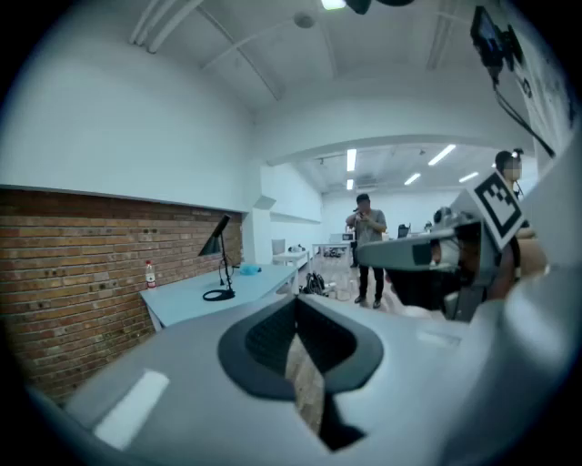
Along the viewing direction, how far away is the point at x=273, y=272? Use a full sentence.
From the lens, the point at x=273, y=272 is about 50.1 inches away.
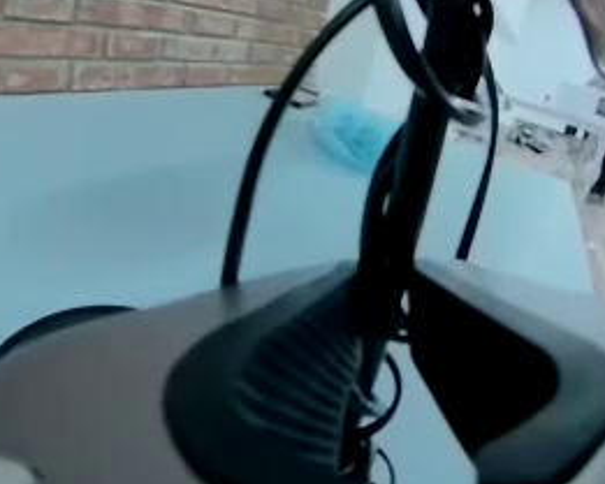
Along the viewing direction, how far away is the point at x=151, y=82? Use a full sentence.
From the lens, the point at x=151, y=82 is about 25.6 inches away.
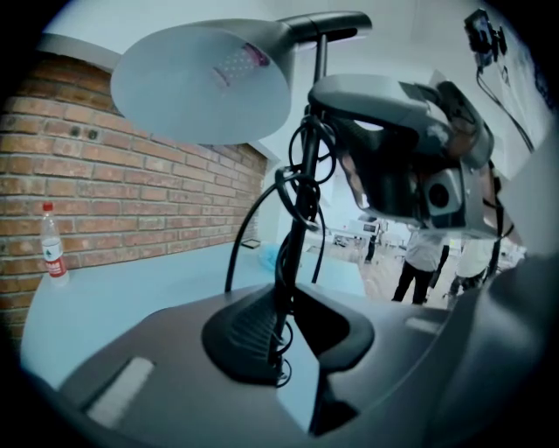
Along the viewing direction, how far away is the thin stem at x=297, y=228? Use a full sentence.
From the lens, the thin stem at x=297, y=228 is about 4.0 inches away.
